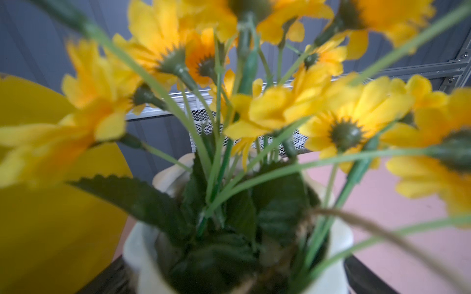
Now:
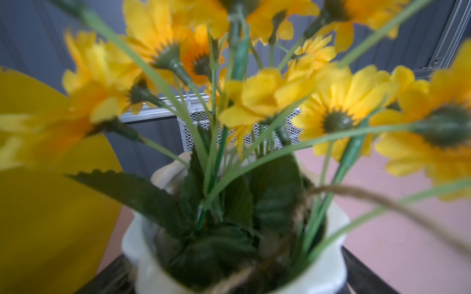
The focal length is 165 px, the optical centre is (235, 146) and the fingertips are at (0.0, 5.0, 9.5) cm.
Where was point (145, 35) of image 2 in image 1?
[150, 40]
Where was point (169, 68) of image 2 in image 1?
[174, 73]
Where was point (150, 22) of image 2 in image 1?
[155, 26]
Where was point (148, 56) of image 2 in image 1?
[153, 61]
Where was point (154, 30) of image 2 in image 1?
[159, 34]
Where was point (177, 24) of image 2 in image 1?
[184, 28]
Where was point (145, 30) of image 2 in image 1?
[151, 35]
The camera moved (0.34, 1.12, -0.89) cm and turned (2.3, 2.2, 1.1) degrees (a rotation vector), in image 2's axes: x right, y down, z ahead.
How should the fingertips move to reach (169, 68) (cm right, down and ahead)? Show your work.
In image 1: (174, 73)
Lens distortion: small, but non-square pixels can throw off triangulation
Estimated depth ≈ 8.9 cm
Right of the camera ≈ -3.5 cm
Down from the camera ≈ -3.9 cm
From the fingertips = (right, down, depth) − fingertips = (-3.5, -3.9, 8.9) − (0.0, 5.0, 9.5) = (-3.5, -8.9, -0.6) cm
Between the fingers? no
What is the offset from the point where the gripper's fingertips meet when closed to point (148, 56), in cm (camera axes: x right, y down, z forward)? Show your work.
In image 1: (153, 61)
Lens distortion: small
Without the rotation = (153, 61) rotated by (-2.3, -2.2, -1.1) degrees = (145, 69)
Shift in y = 69 − 56 = 13 px
Pixels from centre = 69 − 146 = -77 px
Depth = (focal length × move down − pixels from centre × move ahead) ÷ shift = (165 × 1.12 − (-77) × (-0.89)) ÷ 13 = (184.8 − 68.53) ÷ 13 = 116.27 ÷ 13 = 8.9 cm
Right of the camera ≈ -4.7 cm
Down from the camera ≈ -4.6 cm
From the fingertips = (right, down, depth) − fingertips = (-4.7, -4.6, 8.9) − (0.0, 5.0, 9.5) = (-4.7, -9.6, -0.6) cm
Between the fingers? no
